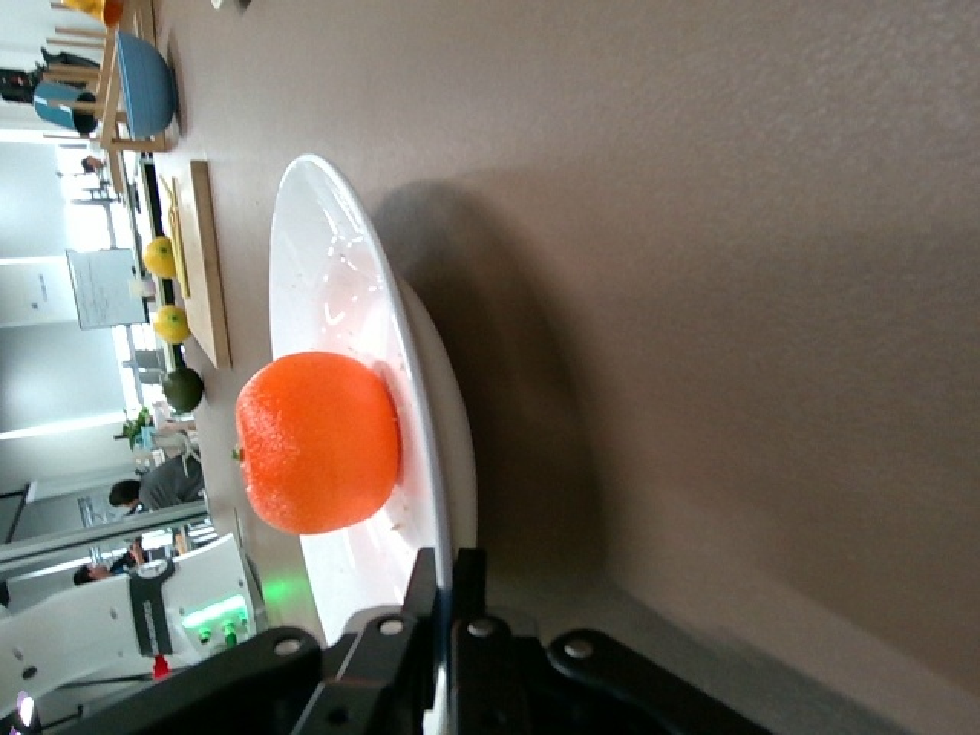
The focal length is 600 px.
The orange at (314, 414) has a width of 5.6 centimeters.
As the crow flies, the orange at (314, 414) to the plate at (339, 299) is 6.4 centimeters.
